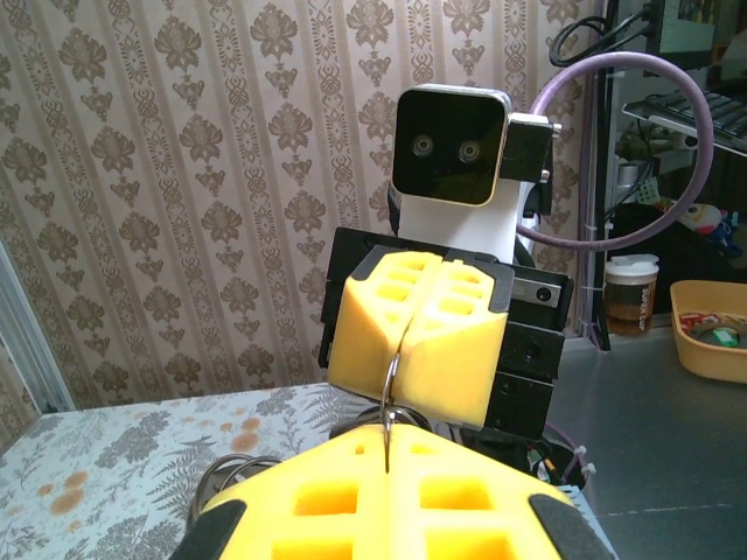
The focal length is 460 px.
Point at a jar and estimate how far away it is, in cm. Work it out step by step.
Pixel: (630, 293)
Edge pixels: (632, 254), (632, 333)
Size in pixels = 333 - 254 = 79 px
True size ≈ 14.1 cm
Distance from the camera = focal length * true size / size in pixels = 460 * 14.1 / 79 = 82.1 cm
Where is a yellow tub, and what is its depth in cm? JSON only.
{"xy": [712, 328], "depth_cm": 77.2}
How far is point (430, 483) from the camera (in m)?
0.071
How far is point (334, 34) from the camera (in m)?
0.659
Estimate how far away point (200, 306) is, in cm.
81.5
